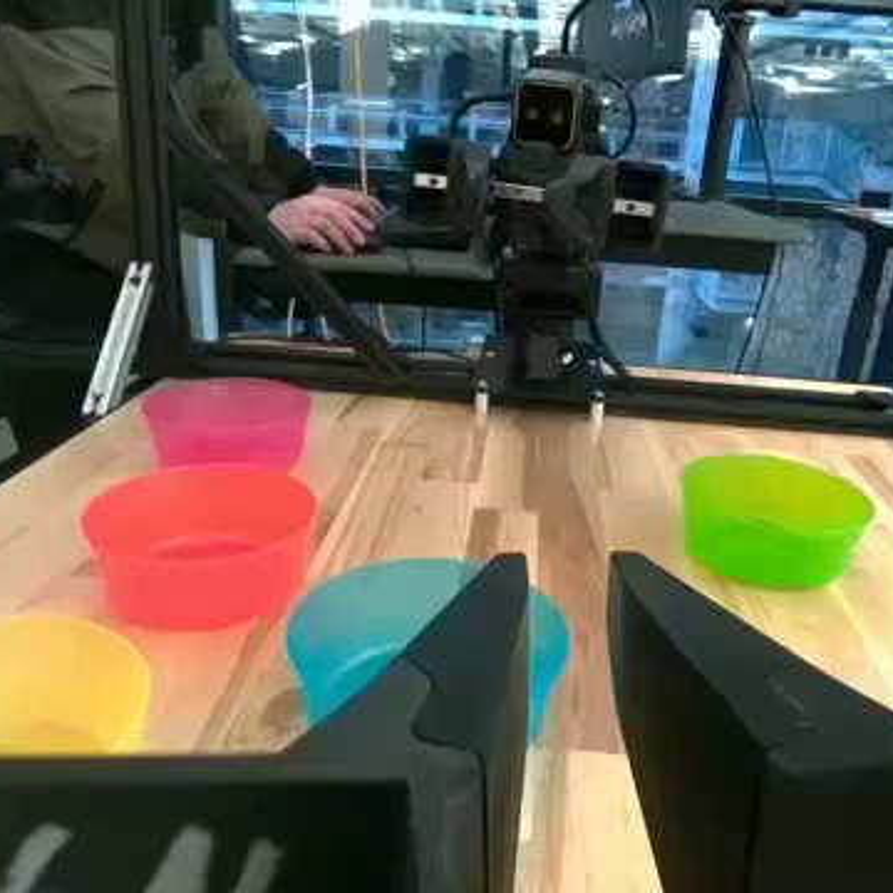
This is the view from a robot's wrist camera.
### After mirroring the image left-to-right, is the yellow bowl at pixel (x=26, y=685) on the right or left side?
Right

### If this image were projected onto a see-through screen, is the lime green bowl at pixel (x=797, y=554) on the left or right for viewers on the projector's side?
Right

